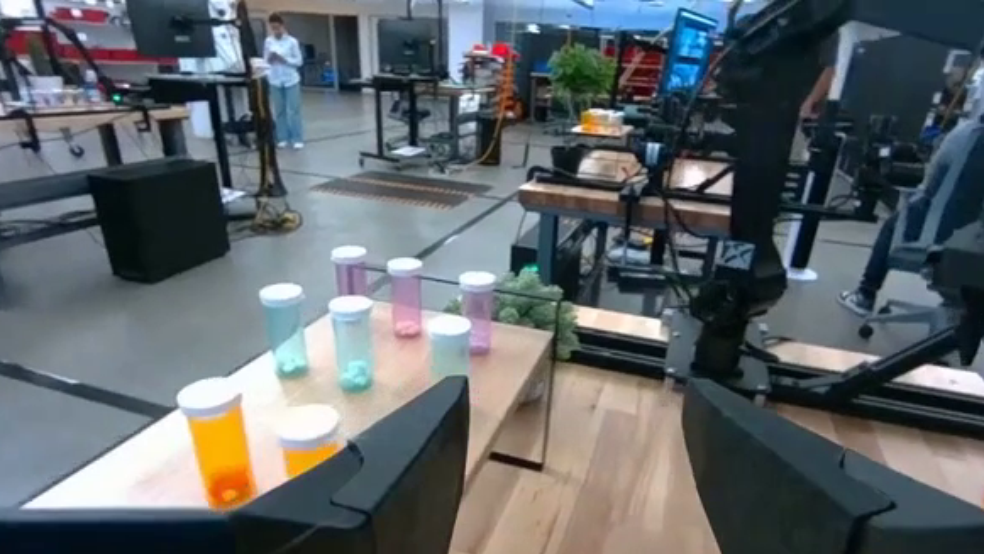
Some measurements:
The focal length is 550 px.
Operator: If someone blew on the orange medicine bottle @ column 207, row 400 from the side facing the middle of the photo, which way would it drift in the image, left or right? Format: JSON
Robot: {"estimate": "left"}
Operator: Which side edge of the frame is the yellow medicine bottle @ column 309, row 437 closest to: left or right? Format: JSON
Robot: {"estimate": "left"}
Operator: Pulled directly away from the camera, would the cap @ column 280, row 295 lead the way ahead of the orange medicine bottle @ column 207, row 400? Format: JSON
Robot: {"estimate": "yes"}
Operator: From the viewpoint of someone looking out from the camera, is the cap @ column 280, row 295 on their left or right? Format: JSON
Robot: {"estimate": "left"}
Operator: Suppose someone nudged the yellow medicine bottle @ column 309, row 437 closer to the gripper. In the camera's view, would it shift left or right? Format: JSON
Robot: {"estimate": "right"}
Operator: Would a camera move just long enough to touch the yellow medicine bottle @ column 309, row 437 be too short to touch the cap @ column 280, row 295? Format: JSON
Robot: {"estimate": "yes"}
